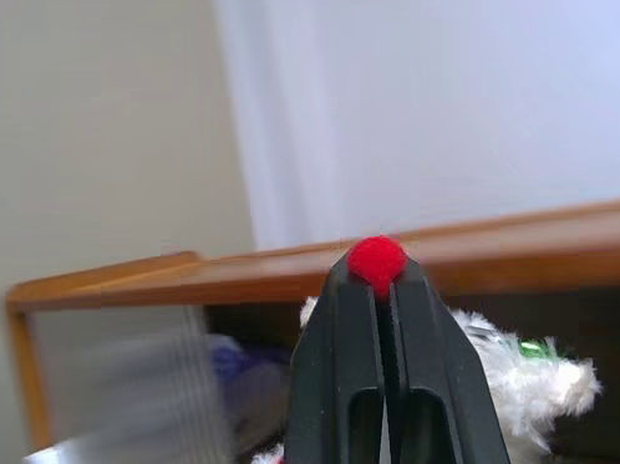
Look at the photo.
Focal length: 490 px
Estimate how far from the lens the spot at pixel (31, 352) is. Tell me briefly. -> Looks like 448 mm.
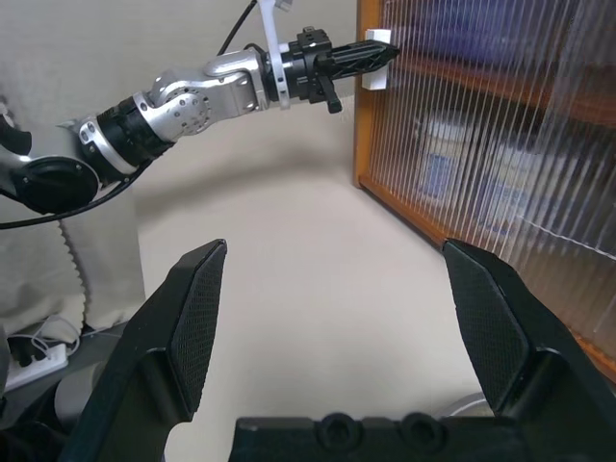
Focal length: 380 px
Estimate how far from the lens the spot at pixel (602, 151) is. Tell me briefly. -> Looks like 206 mm.
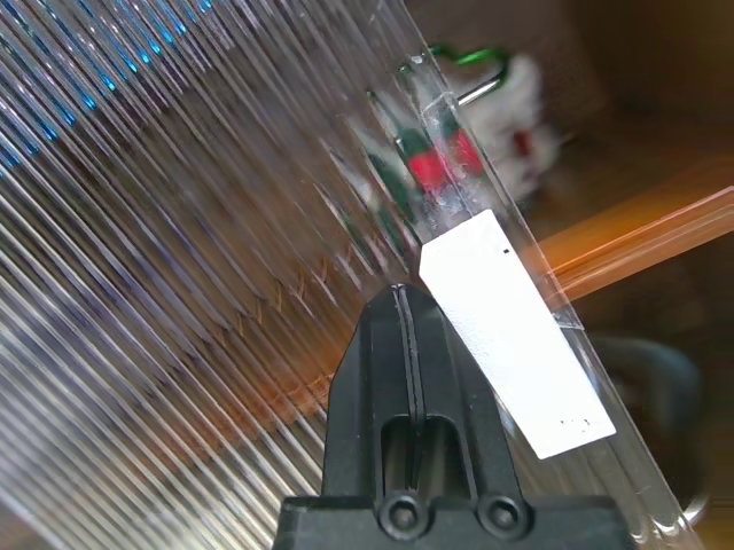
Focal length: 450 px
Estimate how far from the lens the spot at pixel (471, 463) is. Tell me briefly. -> Looks like 65 mm.
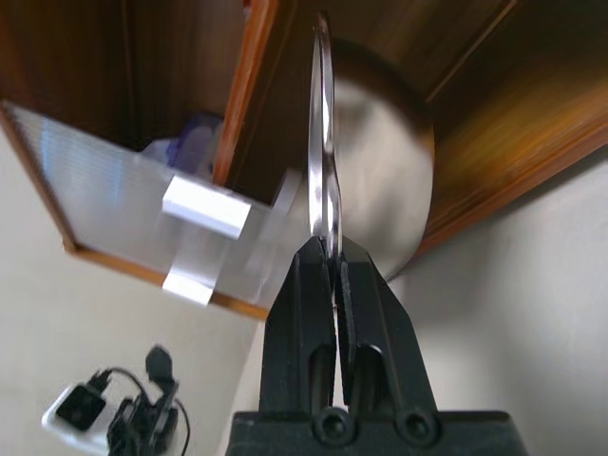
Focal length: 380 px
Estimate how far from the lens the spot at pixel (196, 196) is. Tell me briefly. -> Looks like 262 mm.
